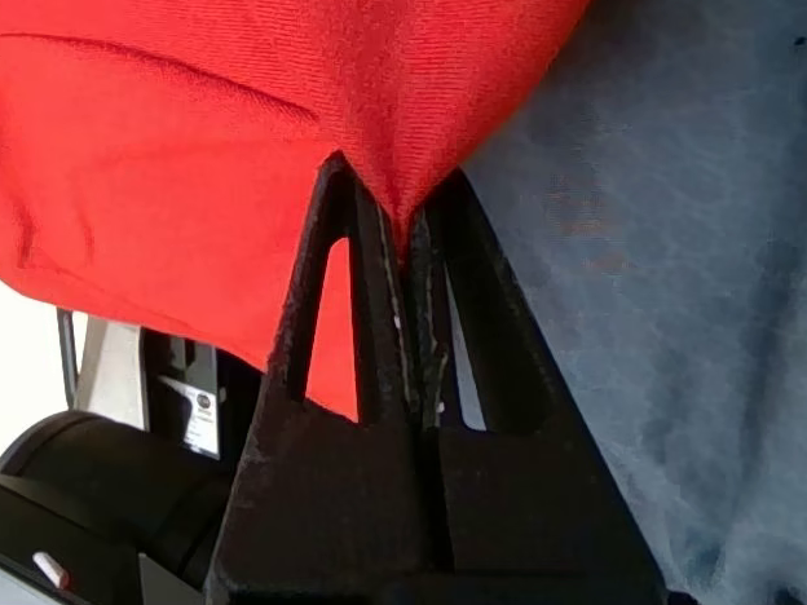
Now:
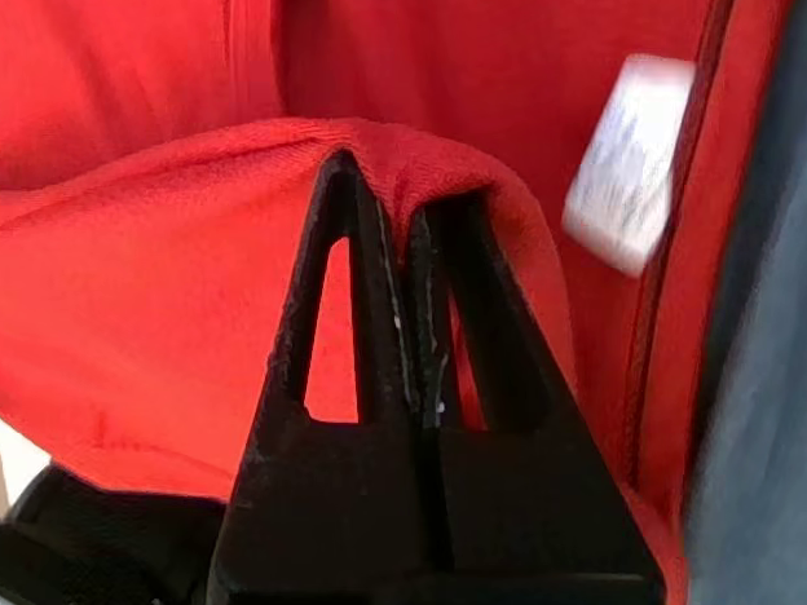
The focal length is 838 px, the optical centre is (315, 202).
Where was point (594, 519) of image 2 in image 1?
on the gripper
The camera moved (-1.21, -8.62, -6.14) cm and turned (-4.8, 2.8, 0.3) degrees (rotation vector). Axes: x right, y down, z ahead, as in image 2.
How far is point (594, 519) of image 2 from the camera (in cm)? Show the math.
In image 1: it moves with the camera, so can't triangulate
Depth by eye ~ 7.4 cm
